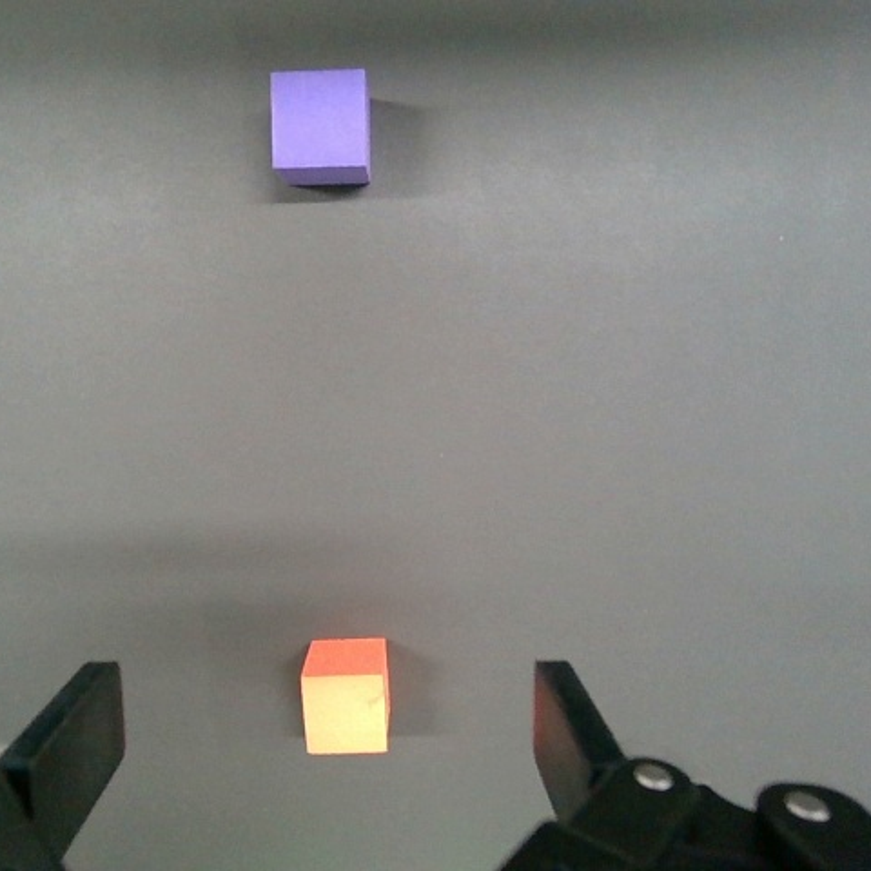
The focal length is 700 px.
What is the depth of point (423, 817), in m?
0.591
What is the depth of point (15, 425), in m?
0.558
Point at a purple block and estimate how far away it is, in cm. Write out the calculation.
Position in the image: (322, 107)
Edge pixels: (319, 72), (322, 184)
Apparent span = sqrt((322 - 319)^2 + (184 - 72)^2) = 112 px
Real span: about 7.0 cm
Distance from the camera = focal length * real span / apparent span = 700 * 7.0 / 112 = 43.8 cm
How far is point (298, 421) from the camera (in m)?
0.543
